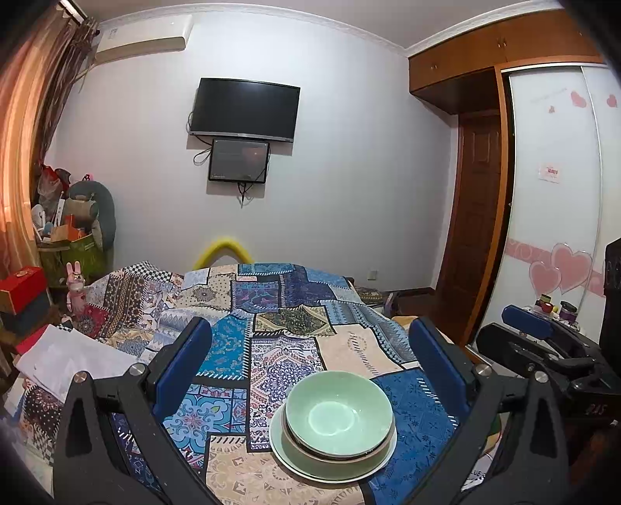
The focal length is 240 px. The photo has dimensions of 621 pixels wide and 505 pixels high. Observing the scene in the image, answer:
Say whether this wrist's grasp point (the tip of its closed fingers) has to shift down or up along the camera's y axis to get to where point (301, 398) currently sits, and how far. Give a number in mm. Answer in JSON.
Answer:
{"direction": "down", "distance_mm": 165}

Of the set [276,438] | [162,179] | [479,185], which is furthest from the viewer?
[479,185]

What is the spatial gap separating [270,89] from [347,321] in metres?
1.467

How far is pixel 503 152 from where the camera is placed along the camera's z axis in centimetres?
95.0

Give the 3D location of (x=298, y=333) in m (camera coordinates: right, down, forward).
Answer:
(-0.034, 0.218, 0.604)

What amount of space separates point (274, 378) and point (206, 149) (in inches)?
57.15

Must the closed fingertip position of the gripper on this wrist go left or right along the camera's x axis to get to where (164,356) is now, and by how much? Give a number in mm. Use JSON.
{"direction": "left", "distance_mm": 54}

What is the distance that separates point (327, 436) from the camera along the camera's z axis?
0.245 metres

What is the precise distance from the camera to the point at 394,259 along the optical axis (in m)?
2.070

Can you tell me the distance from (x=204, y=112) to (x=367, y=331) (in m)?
1.503

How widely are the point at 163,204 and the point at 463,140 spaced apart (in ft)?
8.724

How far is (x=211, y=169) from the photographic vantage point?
4.406 feet

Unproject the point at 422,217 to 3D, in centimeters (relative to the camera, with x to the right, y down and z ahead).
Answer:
(104.8, -31.3, 205.6)

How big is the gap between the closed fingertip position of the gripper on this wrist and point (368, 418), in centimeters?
24.6

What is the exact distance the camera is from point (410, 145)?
1817 mm

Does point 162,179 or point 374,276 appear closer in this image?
point 162,179

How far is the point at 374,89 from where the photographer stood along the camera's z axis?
1.582 metres

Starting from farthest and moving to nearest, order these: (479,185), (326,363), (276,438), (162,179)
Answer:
(479,185) → (162,179) → (326,363) → (276,438)

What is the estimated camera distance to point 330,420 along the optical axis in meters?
0.272

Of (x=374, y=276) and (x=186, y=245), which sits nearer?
(x=186, y=245)

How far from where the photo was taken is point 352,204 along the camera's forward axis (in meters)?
1.789

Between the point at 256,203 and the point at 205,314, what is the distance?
1044mm

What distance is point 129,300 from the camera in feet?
2.381

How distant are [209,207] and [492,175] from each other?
2276mm

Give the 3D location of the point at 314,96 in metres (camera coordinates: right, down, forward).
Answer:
(0.024, -1.119, 1.472)

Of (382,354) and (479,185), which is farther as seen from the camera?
(479,185)

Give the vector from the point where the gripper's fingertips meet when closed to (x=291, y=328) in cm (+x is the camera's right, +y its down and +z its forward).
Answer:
(-5.2, 17.0, 47.3)
